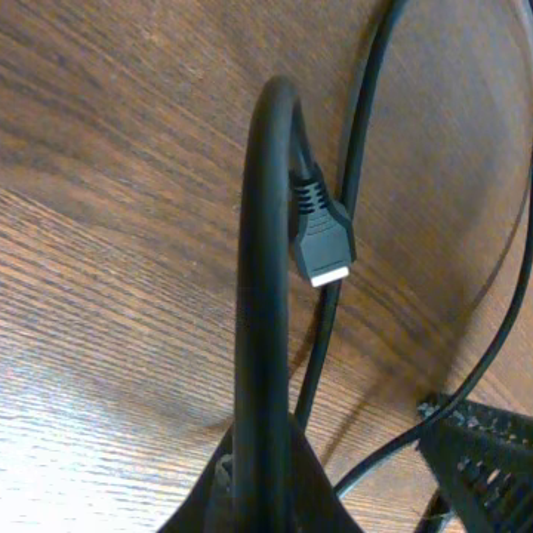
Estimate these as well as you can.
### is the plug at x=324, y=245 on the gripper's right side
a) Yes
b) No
a) Yes

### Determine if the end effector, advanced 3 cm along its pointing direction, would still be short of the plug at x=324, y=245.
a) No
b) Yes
b) Yes

